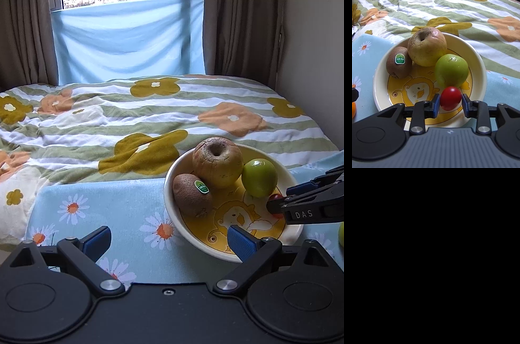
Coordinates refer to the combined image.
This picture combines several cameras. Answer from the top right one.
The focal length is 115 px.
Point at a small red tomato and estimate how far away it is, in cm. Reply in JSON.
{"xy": [450, 101], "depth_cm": 12.8}
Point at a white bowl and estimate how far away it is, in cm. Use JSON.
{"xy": [378, 85], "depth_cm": 17.3}
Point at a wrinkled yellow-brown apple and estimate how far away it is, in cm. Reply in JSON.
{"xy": [427, 47], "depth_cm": 17.3}
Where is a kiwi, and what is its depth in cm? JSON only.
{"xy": [398, 62], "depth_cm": 18.4}
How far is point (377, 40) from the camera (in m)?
0.276
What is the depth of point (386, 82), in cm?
19.5
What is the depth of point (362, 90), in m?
0.197
